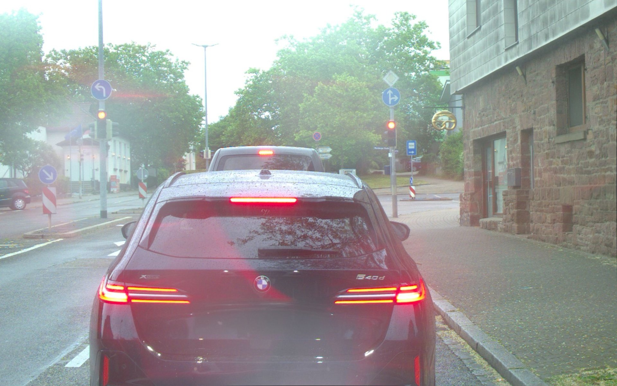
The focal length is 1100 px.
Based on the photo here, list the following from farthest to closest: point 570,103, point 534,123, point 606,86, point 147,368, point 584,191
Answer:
point 534,123, point 570,103, point 584,191, point 606,86, point 147,368

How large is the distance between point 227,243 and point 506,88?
1884 centimetres

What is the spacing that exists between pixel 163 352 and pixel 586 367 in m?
3.84

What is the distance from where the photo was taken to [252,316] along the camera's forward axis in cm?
526

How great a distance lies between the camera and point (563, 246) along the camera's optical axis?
61.5 feet

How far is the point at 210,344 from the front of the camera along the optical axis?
17.2 feet

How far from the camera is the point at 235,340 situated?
5277 mm

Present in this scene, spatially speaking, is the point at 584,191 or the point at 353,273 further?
the point at 584,191

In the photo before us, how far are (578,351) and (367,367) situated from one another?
12.8 ft

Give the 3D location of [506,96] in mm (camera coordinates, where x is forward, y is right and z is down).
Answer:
(23478, 4259, -1969)

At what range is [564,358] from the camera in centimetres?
845

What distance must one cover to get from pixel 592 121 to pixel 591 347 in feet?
32.5

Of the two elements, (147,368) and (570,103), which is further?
(570,103)

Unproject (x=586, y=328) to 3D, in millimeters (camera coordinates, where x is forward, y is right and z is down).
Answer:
(9838, 2501, 1233)

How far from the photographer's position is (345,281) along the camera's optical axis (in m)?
5.31

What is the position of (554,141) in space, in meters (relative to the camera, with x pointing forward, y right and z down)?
(19.81, 4.45, -0.85)

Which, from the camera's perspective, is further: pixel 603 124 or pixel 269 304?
pixel 603 124

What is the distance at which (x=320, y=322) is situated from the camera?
5281 mm

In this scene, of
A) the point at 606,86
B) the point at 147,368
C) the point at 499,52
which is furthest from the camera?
the point at 499,52

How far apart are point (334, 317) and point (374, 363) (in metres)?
0.30

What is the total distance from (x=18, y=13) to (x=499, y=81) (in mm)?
41593

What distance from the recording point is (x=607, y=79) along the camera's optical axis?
1674 cm

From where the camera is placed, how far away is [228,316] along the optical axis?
5.29 meters
